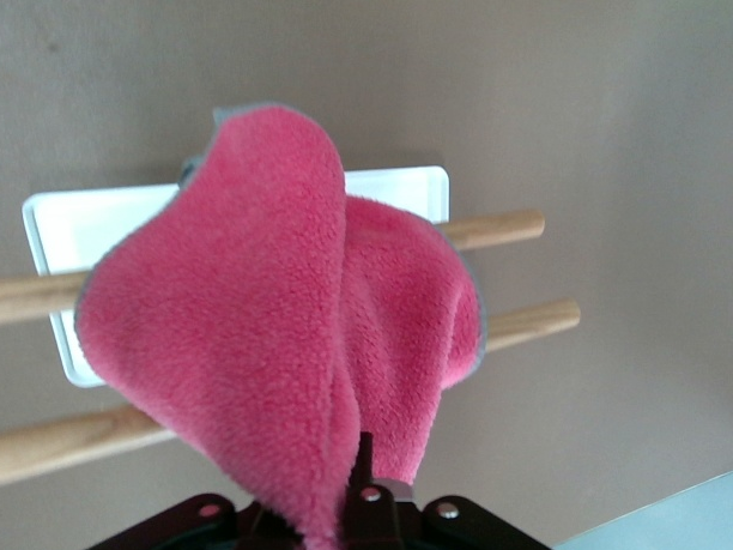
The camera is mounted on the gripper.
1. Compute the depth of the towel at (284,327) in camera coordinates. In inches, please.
4.6 inches.
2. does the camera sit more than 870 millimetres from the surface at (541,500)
No.
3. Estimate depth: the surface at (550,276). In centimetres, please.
36.9 centimetres.
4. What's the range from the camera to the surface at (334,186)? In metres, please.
0.154 metres.
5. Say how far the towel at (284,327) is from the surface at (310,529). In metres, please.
0.046 metres.
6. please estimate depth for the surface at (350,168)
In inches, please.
11.3 inches.
